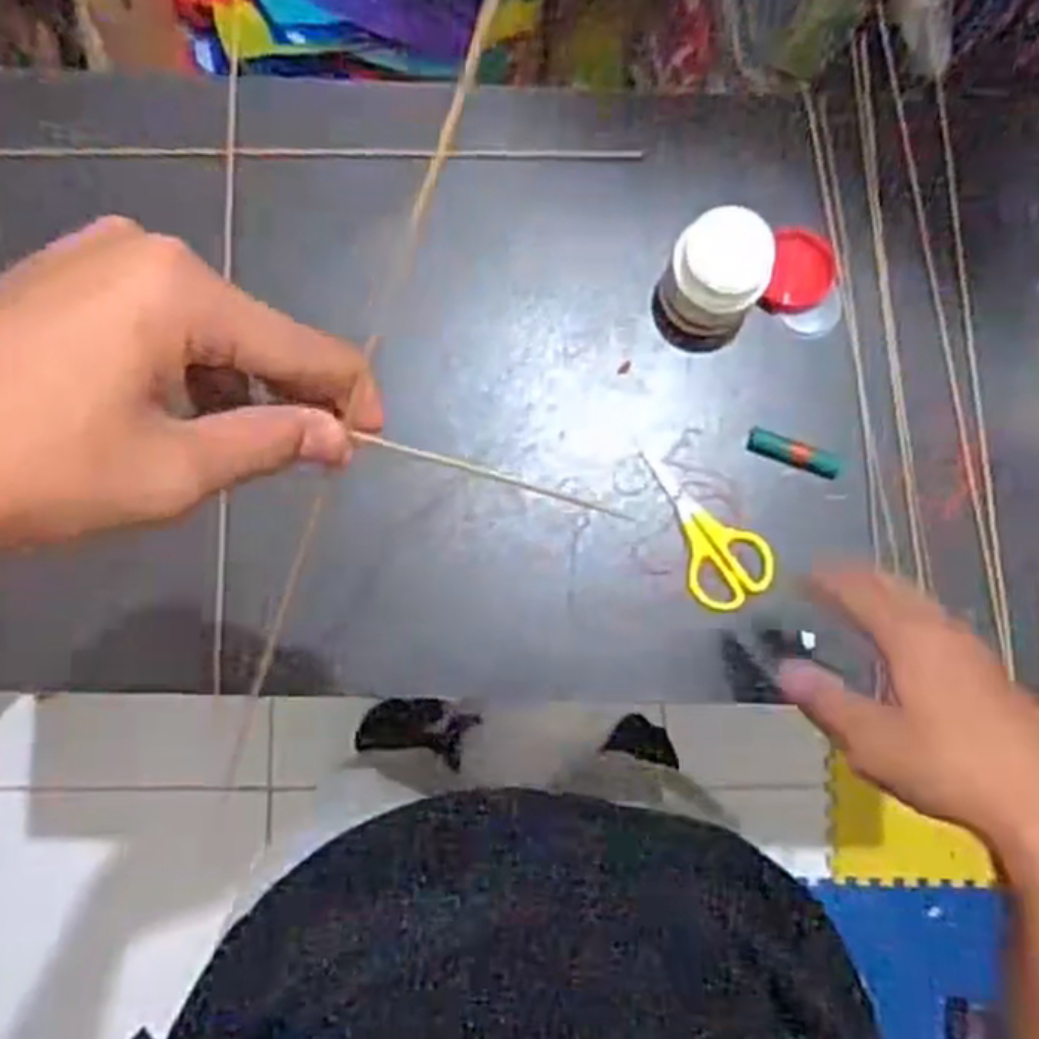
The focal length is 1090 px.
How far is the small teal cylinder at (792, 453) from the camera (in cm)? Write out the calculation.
Edges: (747, 438), (839, 468)
Physical span ≈ 6.2 cm
Span in pixels = sqrt((839 - 747)^2 + (468 - 438)^2) = 97 px
Depth = focal length * physical span / span in pixels = 1090 * 6.2 / 97 = 69.7 cm
